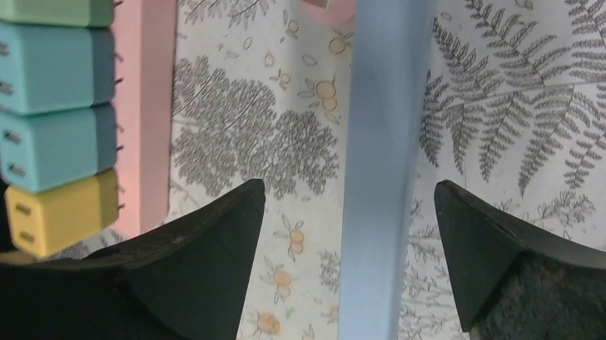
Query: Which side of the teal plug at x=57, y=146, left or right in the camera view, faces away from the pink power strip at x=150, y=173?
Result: left
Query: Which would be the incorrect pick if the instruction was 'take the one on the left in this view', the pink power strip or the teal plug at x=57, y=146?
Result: the pink power strip
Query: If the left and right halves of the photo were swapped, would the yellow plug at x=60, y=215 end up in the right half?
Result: yes
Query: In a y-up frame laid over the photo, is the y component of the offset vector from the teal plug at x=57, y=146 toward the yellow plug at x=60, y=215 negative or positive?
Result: negative
